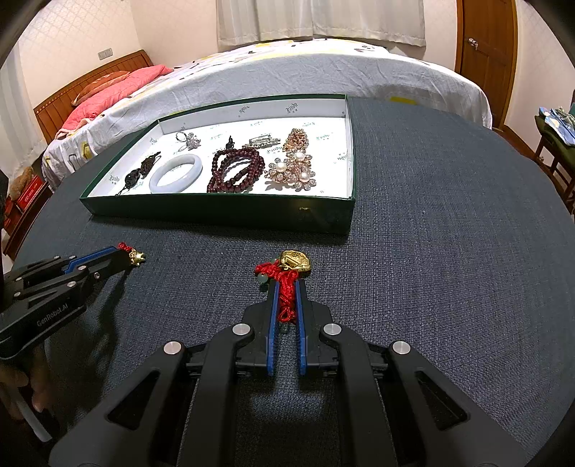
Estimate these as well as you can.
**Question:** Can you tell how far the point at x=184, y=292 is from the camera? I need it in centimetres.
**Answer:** 13.8 cm

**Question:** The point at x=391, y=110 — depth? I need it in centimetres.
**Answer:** 31.7 cm

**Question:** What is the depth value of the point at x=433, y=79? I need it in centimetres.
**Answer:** 33.0 cm

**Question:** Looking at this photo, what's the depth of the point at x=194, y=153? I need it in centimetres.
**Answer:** 25.8 cm

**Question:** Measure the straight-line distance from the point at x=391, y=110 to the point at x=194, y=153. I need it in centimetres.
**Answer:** 33.0 cm

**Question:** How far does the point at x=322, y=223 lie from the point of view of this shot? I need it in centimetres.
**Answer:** 14.3 cm

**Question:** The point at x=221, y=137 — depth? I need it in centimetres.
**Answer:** 27.5 cm

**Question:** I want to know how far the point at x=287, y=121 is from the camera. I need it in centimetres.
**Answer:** 27.6 cm

